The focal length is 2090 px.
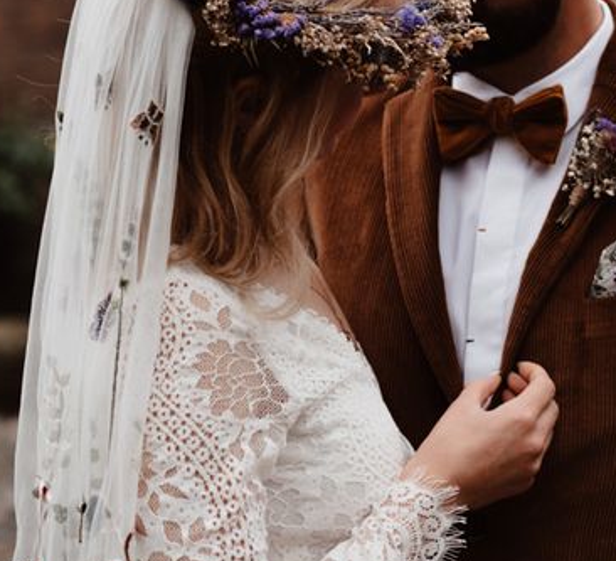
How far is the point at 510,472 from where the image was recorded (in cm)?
251

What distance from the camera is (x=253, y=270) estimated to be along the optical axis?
2423mm

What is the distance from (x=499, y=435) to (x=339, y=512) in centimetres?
22

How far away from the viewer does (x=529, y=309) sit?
2.66 m

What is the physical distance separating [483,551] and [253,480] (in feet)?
1.63

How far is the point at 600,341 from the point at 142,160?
65 centimetres

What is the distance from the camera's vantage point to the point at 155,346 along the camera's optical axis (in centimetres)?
234

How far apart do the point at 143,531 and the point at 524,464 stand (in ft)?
1.61

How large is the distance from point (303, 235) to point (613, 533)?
0.54 metres

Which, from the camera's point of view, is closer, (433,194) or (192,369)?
(192,369)

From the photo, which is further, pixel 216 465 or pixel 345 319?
pixel 345 319

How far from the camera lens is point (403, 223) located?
2.79m

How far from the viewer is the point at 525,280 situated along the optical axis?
267 cm

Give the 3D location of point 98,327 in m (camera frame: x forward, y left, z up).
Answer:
(2.40, 0.24, -0.05)

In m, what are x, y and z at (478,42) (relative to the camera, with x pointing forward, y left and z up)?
(2.78, -0.23, 0.32)

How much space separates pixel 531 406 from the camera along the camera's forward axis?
100 inches

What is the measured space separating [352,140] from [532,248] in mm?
404

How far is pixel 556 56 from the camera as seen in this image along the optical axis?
288 centimetres

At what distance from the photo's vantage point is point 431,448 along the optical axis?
2.50 metres

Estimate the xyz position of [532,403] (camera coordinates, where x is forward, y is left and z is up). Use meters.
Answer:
(2.55, -0.27, -0.15)
